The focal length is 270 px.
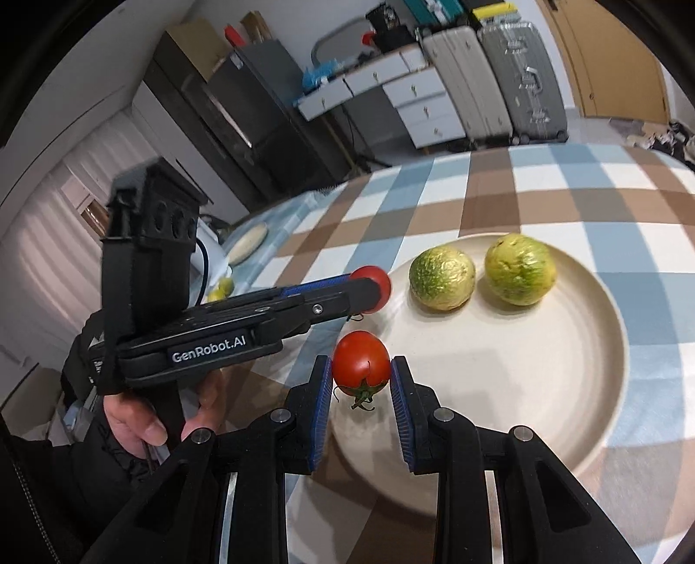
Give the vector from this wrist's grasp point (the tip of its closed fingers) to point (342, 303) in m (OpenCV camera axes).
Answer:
(-0.011, -0.034, 0.022)

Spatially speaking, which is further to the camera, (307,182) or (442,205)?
(307,182)

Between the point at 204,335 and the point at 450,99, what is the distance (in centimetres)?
166.1

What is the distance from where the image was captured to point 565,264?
14.4cm

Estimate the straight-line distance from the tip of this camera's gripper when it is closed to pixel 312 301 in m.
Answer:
0.046

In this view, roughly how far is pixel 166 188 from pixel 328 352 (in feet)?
0.620

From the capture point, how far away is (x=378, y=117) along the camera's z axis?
1.780 metres

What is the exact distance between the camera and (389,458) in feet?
0.464

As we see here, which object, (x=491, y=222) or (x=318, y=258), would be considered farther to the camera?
(x=318, y=258)

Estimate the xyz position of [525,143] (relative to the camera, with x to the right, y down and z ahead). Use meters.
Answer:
(0.957, -0.906, 1.120)

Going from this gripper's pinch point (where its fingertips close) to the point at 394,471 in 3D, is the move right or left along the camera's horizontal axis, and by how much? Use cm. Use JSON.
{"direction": "right", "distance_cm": 1.9}

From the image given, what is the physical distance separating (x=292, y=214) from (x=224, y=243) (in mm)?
576

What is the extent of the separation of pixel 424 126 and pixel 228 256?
1352mm

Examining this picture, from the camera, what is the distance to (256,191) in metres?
2.462

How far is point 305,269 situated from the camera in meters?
0.365

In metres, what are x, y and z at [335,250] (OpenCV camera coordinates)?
(-0.033, -0.068, 0.358)

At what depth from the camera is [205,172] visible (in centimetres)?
242.1

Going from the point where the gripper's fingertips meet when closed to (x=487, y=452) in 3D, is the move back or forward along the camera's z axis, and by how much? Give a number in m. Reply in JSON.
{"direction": "back", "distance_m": 0.066}

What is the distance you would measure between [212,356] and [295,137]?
2.067 m

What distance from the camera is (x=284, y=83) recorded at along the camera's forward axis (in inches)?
57.16

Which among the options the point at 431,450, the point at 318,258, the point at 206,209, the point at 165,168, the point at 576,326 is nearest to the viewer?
the point at 431,450

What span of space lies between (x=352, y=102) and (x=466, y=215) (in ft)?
6.892

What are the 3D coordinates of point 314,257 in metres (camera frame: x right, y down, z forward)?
(-0.065, -0.062, 0.376)

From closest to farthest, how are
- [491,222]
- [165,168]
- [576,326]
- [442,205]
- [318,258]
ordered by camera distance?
[165,168], [576,326], [491,222], [442,205], [318,258]

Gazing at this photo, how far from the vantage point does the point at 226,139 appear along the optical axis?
6.412 feet

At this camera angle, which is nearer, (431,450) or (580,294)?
(431,450)

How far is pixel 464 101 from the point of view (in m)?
1.103
